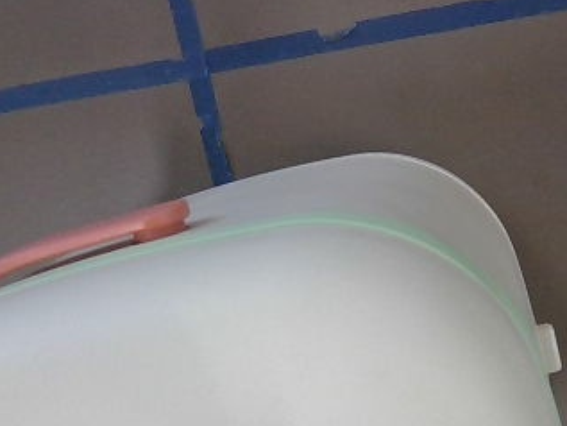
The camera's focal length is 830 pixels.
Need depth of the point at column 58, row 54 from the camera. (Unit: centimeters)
38.0
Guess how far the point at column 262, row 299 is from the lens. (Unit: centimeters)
19.2
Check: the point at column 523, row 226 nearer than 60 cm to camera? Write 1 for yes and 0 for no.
1
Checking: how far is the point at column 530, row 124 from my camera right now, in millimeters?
338
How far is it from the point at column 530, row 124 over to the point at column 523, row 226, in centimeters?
4.4
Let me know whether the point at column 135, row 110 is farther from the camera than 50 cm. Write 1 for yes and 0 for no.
0
